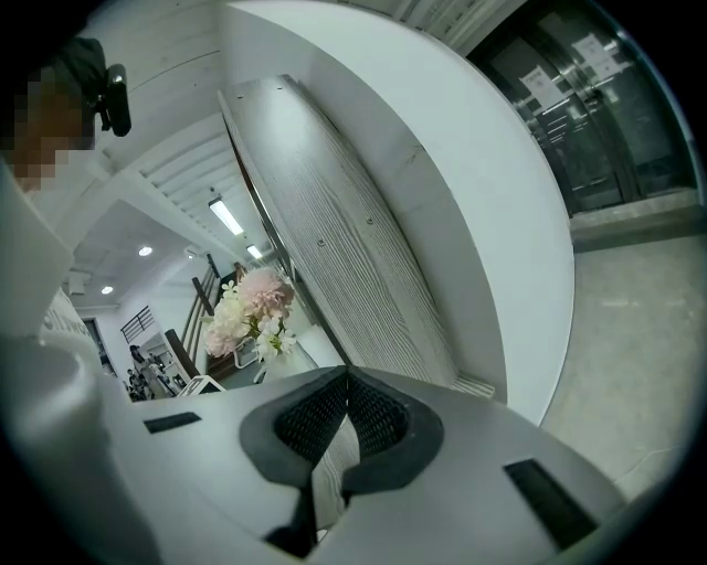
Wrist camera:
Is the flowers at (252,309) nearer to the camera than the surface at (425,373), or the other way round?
The closer one is the flowers at (252,309).
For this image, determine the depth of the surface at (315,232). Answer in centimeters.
Somewhere near 16.7 centimeters.
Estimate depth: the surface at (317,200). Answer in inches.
It's about 6.7 inches away.
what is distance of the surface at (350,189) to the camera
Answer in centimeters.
18.5 centimeters from the camera.
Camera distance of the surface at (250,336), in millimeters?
The depth is 167 millimeters.
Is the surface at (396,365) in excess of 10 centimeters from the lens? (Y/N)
Y
